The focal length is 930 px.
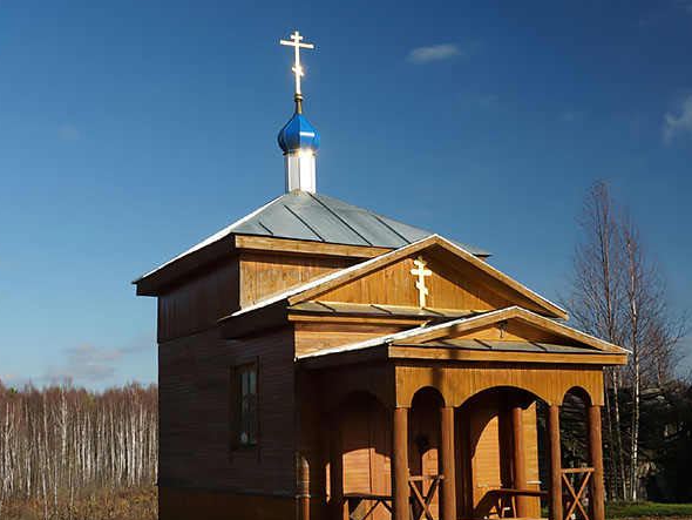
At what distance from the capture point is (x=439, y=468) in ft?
52.8

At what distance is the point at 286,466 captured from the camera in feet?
50.7

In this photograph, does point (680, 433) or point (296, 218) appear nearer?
point (296, 218)

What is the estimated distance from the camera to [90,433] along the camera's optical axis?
59.9 metres

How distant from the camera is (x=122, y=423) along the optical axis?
62.2 m

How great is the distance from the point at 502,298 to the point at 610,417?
1275cm

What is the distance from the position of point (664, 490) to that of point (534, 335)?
57.2ft

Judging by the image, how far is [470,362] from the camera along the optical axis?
13.9 meters

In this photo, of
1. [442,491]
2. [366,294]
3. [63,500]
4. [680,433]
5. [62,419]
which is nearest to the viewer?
[442,491]

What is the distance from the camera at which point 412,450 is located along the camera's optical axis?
16293mm

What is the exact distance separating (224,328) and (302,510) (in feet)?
12.3

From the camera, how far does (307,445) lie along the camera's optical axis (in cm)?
1522

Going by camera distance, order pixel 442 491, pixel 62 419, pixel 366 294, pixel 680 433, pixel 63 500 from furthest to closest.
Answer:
pixel 62 419 → pixel 63 500 → pixel 680 433 → pixel 366 294 → pixel 442 491

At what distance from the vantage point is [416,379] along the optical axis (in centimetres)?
1351

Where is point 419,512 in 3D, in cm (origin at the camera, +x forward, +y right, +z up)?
(1532, 121, -413)

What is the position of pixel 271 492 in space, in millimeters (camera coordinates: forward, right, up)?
(15994, -1246, -3926)

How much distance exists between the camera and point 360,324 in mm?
15929

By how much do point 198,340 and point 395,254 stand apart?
5197 millimetres

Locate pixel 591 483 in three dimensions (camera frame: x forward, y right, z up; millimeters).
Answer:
(14950, 3984, -3618)

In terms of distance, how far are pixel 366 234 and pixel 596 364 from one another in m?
5.73

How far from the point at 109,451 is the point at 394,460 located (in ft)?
172

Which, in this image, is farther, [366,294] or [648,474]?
[648,474]

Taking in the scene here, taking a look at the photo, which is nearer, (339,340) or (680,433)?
(339,340)
